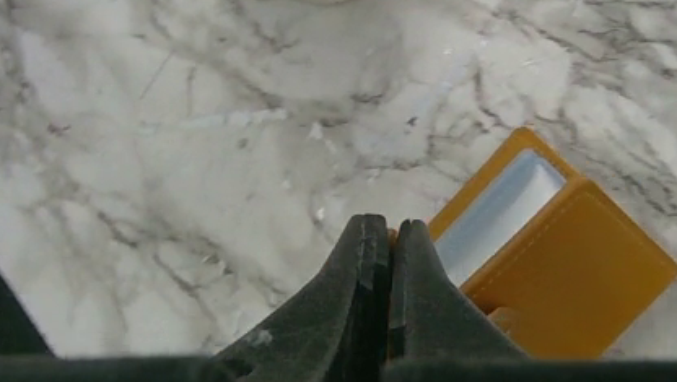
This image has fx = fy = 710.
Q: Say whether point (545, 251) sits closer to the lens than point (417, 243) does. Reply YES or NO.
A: NO.
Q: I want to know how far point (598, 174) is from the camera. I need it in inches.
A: Approximately 10.6 inches.
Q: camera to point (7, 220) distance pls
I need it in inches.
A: Somewhere near 15.7 inches.
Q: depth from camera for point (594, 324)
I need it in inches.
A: That's 7.6 inches.
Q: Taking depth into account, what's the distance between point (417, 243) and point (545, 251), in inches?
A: Straight line: 3.0 inches.
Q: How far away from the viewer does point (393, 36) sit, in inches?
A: The depth is 12.3 inches.
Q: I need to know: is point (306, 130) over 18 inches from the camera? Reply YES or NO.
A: NO.
